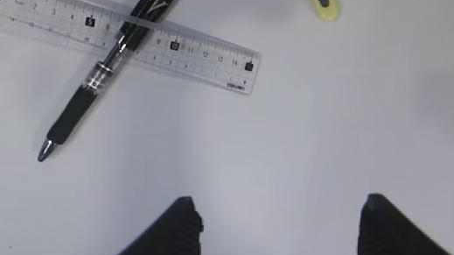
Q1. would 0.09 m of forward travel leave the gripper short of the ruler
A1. Yes

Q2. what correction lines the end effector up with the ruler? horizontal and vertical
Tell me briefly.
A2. About 0.137 m left and 0.024 m up.

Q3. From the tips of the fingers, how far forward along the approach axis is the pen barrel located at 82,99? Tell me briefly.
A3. Close to 0.153 m.

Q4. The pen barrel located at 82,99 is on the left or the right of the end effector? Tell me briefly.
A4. Should be left.

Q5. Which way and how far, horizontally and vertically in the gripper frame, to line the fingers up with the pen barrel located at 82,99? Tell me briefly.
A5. Shift 0.118 m left and 0.027 m down.

